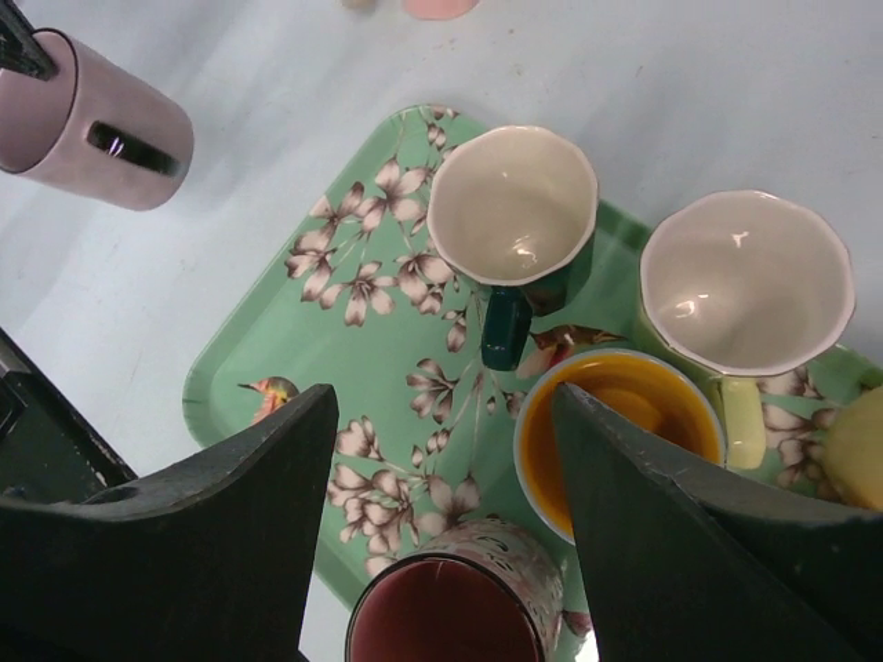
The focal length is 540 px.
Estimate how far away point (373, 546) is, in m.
0.358
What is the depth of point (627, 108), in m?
0.378
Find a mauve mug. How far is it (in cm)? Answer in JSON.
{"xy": [90, 131], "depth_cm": 31.2}
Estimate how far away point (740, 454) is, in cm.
22.3
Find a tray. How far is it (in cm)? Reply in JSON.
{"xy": [356, 309], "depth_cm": 39.6}
